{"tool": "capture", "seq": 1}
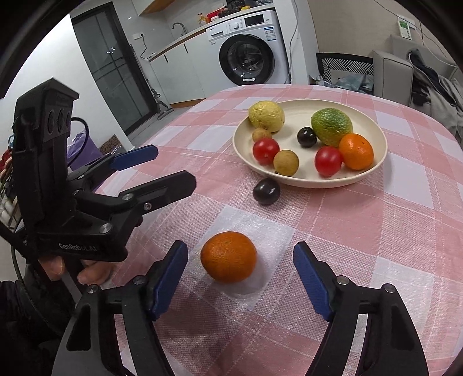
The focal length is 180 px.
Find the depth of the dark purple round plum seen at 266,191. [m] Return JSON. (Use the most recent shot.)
{"answer_m": 0.156}
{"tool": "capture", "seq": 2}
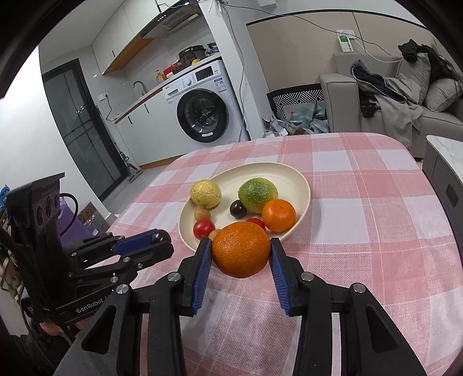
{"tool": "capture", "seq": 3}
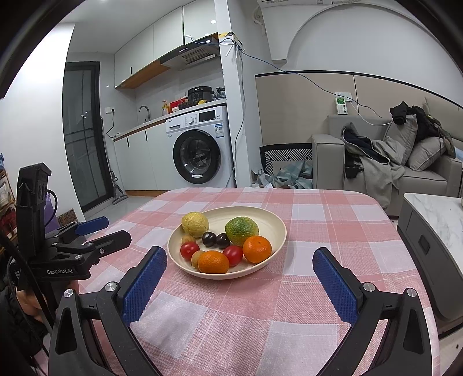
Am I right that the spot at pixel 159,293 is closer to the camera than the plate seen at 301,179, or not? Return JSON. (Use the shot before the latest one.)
{"answer": true}
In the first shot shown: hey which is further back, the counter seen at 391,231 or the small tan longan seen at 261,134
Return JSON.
{"answer": "small tan longan"}
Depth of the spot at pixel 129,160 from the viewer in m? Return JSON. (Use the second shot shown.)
{"answer_m": 2.095}
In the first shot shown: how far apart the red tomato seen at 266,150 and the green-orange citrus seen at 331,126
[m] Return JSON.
{"answer_m": 0.080}
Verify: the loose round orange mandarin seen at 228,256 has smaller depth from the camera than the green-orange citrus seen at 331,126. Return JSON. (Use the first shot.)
{"answer": true}
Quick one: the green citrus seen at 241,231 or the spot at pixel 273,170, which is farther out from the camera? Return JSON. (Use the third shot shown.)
{"answer": "spot at pixel 273,170"}
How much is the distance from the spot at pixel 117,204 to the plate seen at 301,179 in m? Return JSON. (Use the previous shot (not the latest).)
{"answer_m": 2.109}
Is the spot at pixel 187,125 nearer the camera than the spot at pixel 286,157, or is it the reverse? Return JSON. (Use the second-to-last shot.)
{"answer": "spot at pixel 286,157"}
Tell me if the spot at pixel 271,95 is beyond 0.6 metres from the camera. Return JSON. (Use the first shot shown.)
{"answer": false}
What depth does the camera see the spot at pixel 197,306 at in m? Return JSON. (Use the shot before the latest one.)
{"answer_m": 0.069}
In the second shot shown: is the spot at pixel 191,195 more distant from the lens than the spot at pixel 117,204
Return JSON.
{"answer": false}
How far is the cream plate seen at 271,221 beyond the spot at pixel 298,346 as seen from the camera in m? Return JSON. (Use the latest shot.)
{"answer_m": 0.202}
